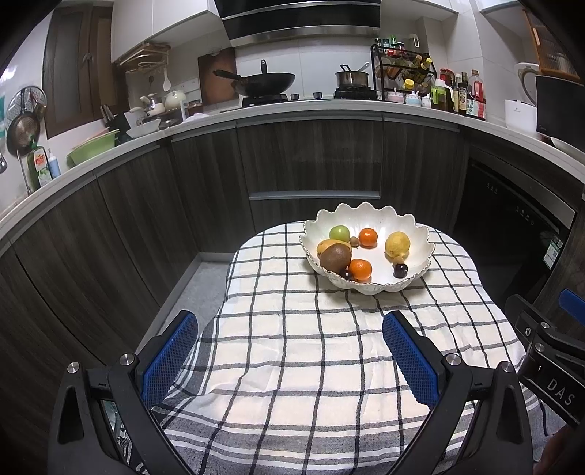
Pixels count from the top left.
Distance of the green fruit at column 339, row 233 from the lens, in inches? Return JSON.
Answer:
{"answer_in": 19.5}
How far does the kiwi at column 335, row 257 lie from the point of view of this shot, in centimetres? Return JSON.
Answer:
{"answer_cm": 40.5}
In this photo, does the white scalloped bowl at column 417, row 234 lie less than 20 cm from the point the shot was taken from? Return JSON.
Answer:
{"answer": false}
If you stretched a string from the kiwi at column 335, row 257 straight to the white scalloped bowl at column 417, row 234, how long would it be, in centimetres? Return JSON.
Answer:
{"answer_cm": 21.7}
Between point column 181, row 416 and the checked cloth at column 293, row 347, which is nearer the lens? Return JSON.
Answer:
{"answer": "point column 181, row 416"}
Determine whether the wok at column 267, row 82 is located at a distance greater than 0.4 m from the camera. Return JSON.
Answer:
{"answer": true}
